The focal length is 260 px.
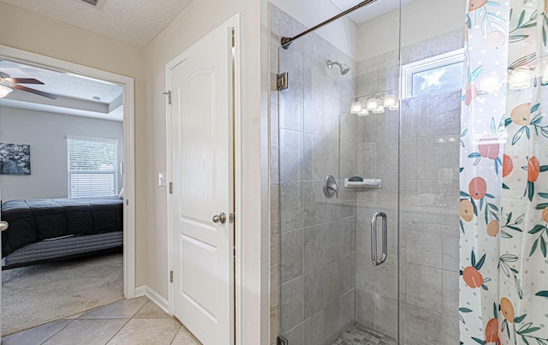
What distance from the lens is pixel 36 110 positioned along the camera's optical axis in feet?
17.5

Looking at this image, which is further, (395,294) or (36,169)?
(36,169)

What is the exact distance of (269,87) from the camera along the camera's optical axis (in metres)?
1.50

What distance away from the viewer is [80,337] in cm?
192

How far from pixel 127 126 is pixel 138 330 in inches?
71.8

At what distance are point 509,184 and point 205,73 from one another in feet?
5.72

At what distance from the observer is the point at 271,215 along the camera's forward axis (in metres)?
1.50

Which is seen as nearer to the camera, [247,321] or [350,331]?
[247,321]

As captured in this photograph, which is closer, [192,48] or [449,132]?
[449,132]

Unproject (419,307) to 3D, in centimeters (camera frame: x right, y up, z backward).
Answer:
(99, -92, -174)

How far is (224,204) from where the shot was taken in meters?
1.63

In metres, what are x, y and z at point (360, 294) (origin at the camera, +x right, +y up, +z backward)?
(0.64, -0.91, -1.91)

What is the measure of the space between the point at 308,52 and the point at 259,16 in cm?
40

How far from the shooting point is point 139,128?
2.61 meters

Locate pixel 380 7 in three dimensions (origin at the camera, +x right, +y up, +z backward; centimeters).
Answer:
(69, 107, -166)

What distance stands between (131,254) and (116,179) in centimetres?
477

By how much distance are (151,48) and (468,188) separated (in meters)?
2.80

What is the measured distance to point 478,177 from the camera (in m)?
0.91

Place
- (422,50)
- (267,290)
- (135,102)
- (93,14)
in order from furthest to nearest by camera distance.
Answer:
(135,102), (93,14), (422,50), (267,290)

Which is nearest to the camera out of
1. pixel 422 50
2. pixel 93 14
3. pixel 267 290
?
pixel 267 290

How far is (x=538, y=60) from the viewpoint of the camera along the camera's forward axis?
30.4 inches

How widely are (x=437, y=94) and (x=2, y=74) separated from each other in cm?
528

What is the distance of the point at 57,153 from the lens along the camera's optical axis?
18.6ft
